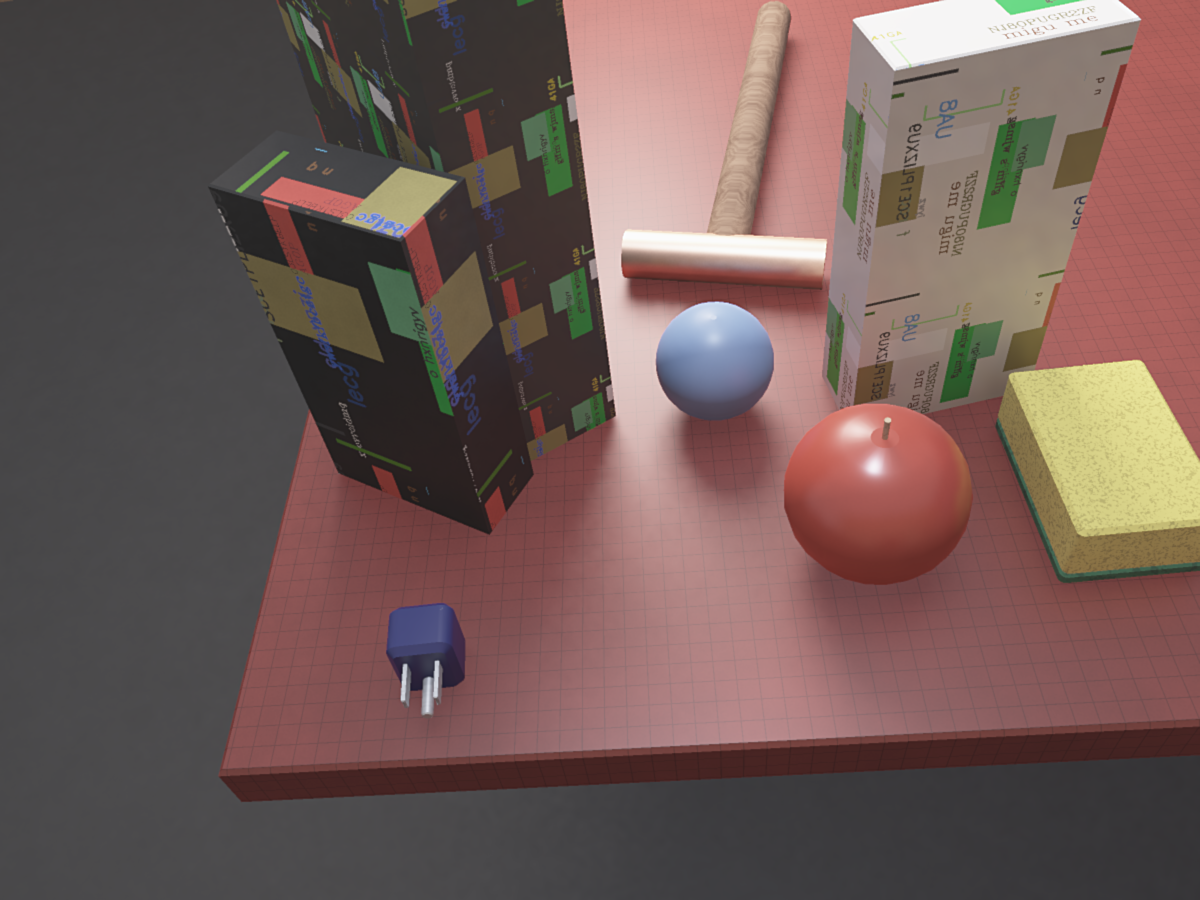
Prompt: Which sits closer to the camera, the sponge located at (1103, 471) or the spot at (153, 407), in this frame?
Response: The sponge located at (1103, 471).

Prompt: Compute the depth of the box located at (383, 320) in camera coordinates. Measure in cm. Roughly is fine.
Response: 39 centimetres.

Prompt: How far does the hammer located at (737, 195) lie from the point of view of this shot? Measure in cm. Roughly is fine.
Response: 58 centimetres.

